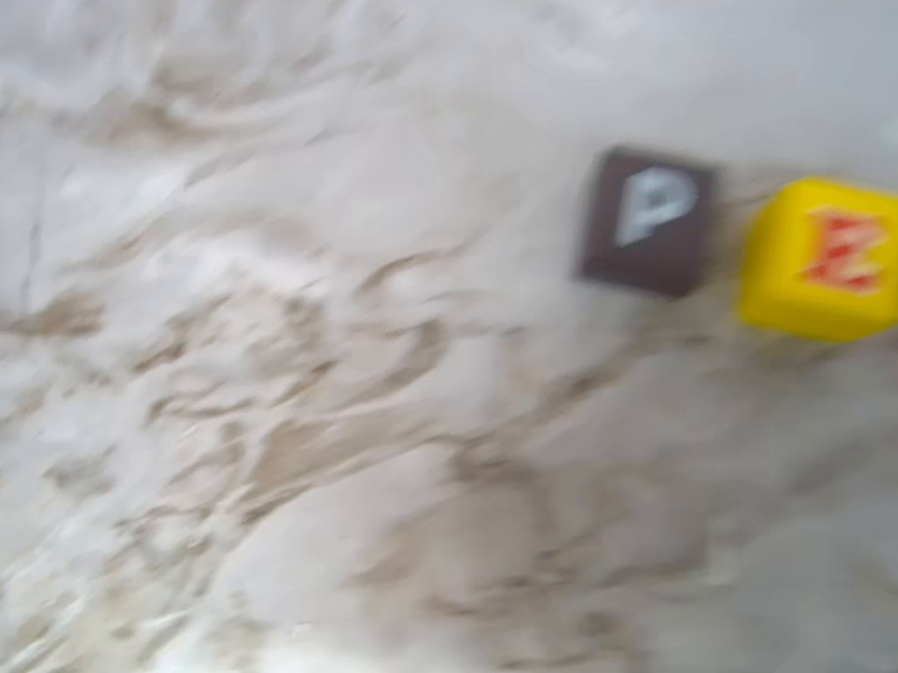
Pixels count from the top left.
> For the dark brown block at x=654, y=193, is its width over 1.7 cm?
Yep.
> Guess how far the dark brown block at x=654, y=193 is from the lens. Report lengths in cm.
14.7 cm.
